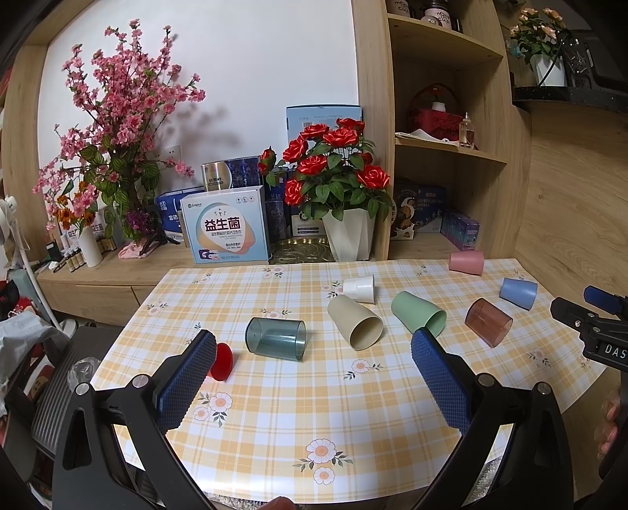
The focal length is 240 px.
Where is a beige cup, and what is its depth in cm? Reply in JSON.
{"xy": [356, 323], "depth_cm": 38.6}
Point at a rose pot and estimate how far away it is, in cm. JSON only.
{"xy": [349, 236], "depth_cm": 67.6}
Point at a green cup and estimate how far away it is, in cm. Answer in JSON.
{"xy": [417, 312], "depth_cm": 40.9}
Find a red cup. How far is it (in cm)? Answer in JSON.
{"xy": [470, 263], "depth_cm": 59.2}
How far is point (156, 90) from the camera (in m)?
0.564
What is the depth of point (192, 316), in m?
0.506
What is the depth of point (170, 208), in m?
0.891
